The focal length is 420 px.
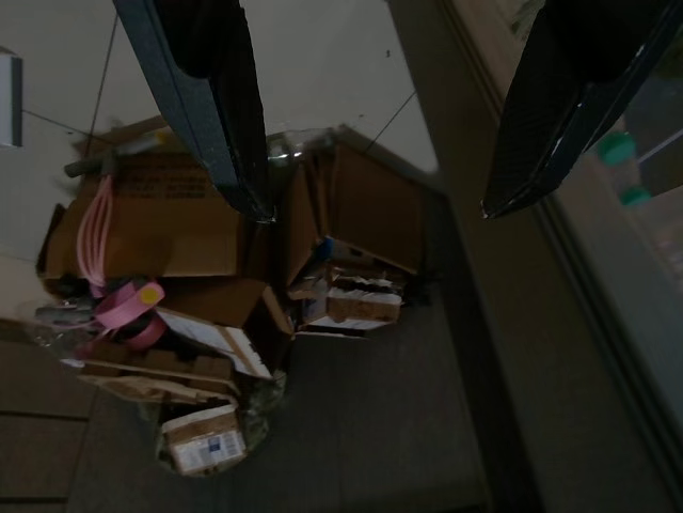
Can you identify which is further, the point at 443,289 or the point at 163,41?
the point at 443,289

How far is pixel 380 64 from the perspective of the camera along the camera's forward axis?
88.0 centimetres

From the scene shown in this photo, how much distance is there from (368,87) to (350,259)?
0.377 metres

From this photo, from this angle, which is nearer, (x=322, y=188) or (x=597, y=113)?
(x=597, y=113)

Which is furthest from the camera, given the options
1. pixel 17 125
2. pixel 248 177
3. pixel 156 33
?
pixel 17 125

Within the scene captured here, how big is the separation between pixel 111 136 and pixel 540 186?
1068 millimetres

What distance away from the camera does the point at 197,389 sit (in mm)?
903

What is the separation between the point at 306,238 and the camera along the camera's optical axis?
904mm

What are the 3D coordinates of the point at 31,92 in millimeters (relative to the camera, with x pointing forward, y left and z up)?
(857, 629, 351)

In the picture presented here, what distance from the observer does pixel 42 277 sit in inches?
32.50

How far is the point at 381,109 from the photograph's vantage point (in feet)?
3.165

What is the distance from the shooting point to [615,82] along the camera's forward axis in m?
0.066

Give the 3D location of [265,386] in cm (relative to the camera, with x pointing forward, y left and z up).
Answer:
(129.4, 22.9, -37.3)

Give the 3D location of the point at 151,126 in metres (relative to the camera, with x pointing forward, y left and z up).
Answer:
(0.946, 0.425, 0.310)

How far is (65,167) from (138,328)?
400 millimetres

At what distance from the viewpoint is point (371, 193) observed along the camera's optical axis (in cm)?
98.4

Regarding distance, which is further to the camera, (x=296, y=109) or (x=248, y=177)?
(x=296, y=109)

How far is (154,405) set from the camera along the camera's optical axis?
3.812ft

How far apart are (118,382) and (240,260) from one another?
0.377m

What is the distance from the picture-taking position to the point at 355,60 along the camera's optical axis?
0.866m

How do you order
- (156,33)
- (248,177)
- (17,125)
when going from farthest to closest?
(17,125) > (248,177) > (156,33)

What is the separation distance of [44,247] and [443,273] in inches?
33.55

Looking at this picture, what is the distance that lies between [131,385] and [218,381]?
0.708 feet
